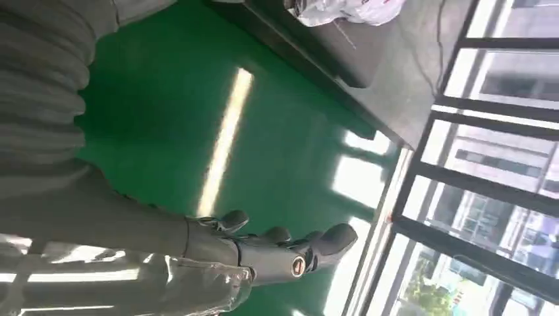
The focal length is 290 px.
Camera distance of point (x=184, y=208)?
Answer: 29.3cm
